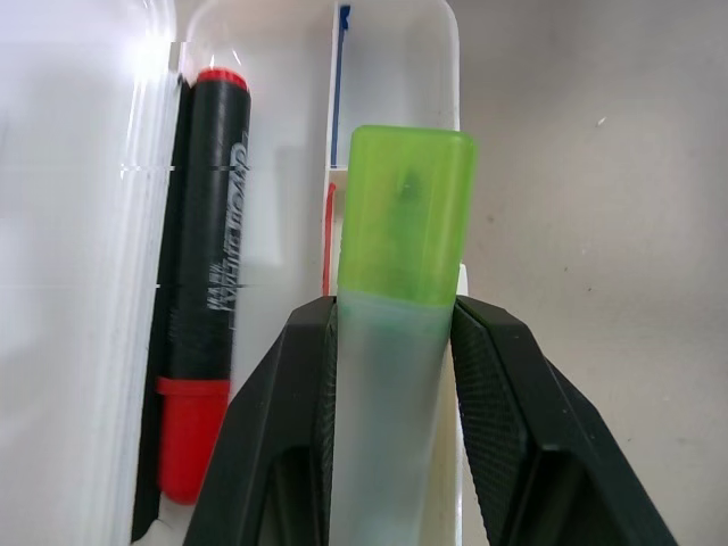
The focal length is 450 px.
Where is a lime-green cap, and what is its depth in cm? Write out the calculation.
Pixel: (411, 175)
Edge pixels: (396, 299), (415, 129)
Apparent size = sqrt((415 - 396)^2 + (299 - 129)^2) = 171 px
Real size: about 3.4 cm
Distance from the camera = focal length * real size / apparent size = 450 * 3.4 / 171 = 8.9 cm
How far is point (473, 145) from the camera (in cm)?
9.6
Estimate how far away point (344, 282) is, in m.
0.096
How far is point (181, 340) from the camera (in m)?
0.117
